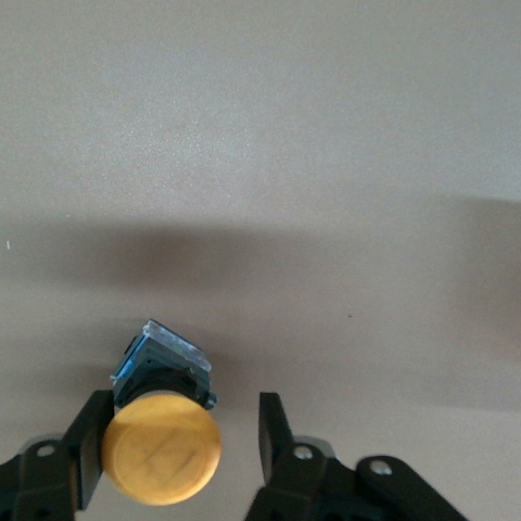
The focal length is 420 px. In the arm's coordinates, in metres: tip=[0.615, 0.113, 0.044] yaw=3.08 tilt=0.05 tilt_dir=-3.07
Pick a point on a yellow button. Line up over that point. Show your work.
Yellow button: at (162, 447)
Spot straight below the gripper: (188, 415)
Gap right in the image ≈ -0.007 m
Gap up in the image ≈ 0.010 m (as if seen from straight overhead; perspective puts the point's pixel below the landing spot)
Image right, in the arm's axes = (cos(yaw), sin(yaw)) = (cos(3.08), sin(3.08)) = (-0.998, 0.062)
Image up, in the arm's axes = (-sin(yaw), cos(yaw)) = (-0.062, -0.998)
Move = gap right · image right + gap up · image up = -0.007 · (-0.998, 0.062) + 0.010 · (-0.062, -0.998) = (0.006, -0.010) m
New position = tip + move = (0.615, 0.113) + (0.006, -0.010) = (0.621, 0.103) m
Distance to move = √(0.006² + (-0.010)²) = 0.012 m
Already lined up (within 0.02 m)? 0.012 < 0.02, so yes
